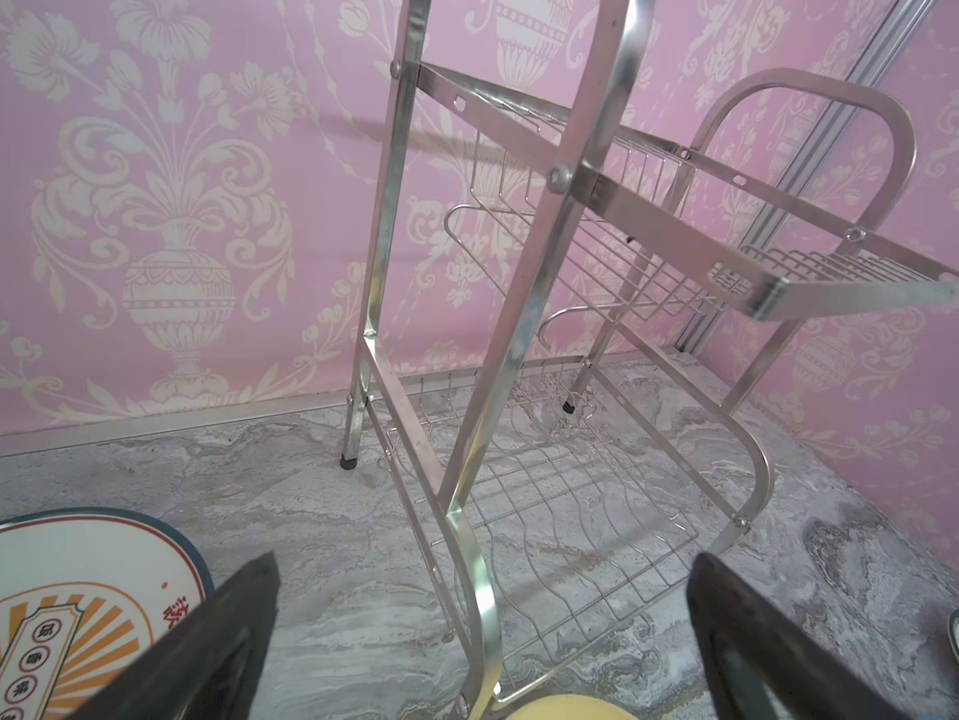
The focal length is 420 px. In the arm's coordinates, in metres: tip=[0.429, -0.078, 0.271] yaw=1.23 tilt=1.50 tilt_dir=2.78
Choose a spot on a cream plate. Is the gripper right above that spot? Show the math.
Cream plate: pixel (19, 614)
Going straight down, the gripper lands: below the picture
Gap right in the picture: about -0.220 m
Gap up in the picture: about 0.084 m
Picture right, in the arm's axes = (cos(yaw), sin(yaw)) = (cos(1.23), sin(1.23)) = (0.334, 0.942)
Picture up, in the arm's axes = (-sin(yaw), cos(yaw)) = (-0.942, 0.334)
Move = gap right * picture right + gap up * picture up = -0.220 * (0.334, 0.942) + 0.084 * (-0.942, 0.334) = (-0.153, -0.179) m
Goal = tip + move = (0.429, -0.078) + (-0.153, -0.179) = (0.276, -0.257) m
Length of the move = sqrt((-0.153)^2 + (-0.179)^2) = 0.235 m
Lined up (within 0.02 m)? 0.235 >= 0.02, so no
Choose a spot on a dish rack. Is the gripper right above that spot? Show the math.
Dish rack: pixel (585, 524)
Going straight down, the gripper lands: below the picture
Gap right in the picture: about 0.193 m
Gap up in the picture: about 0.234 m
Picture right, in the arm's axes = (cos(yaw), sin(yaw)) = (cos(1.23), sin(1.23)) = (0.334, 0.942)
Picture up, in the arm's axes = (-sin(yaw), cos(yaw)) = (-0.942, 0.334)
Move = gap right * picture right + gap up * picture up = 0.193 * (0.334, 0.942) + 0.234 * (-0.942, 0.334) = (-0.156, 0.260) m
Goal = tip + move = (0.429, -0.078) + (-0.156, 0.260) = (0.273, 0.182) m
Length of the move = sqrt((-0.156)^2 + 0.260^2) = 0.303 m
Lined up (within 0.02 m)? 0.303 >= 0.02, so no
